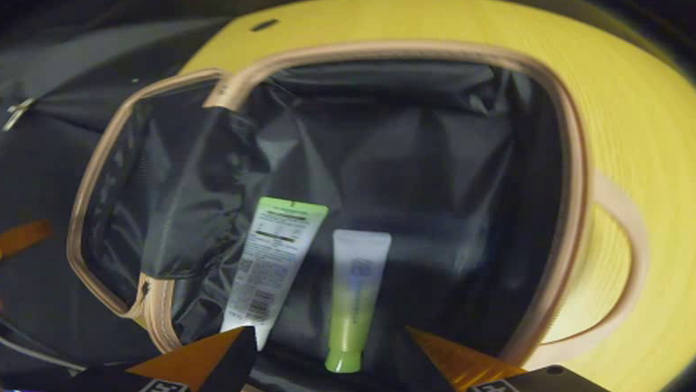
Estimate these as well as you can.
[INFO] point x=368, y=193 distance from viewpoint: 20.1 cm
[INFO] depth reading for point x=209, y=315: 19.5 cm
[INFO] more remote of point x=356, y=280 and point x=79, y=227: point x=79, y=227
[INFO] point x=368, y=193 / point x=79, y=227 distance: 34.5 cm
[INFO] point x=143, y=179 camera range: 22.5 cm
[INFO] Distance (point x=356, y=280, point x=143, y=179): 22.8 cm
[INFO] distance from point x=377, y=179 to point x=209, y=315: 18.5 cm
